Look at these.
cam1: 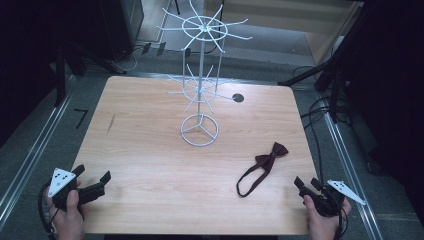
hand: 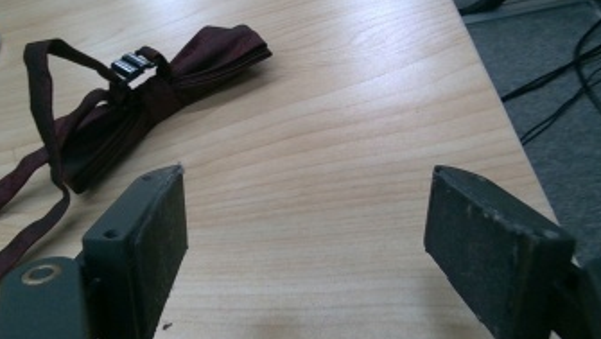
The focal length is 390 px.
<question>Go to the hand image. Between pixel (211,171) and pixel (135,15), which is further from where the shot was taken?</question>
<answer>pixel (135,15)</answer>
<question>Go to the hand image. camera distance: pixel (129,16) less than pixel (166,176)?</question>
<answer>nope</answer>
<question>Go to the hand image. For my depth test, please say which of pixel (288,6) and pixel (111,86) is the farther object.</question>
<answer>pixel (288,6)</answer>
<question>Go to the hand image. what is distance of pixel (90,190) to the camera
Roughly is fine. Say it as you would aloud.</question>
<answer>one hundred seventy-nine millimetres</answer>
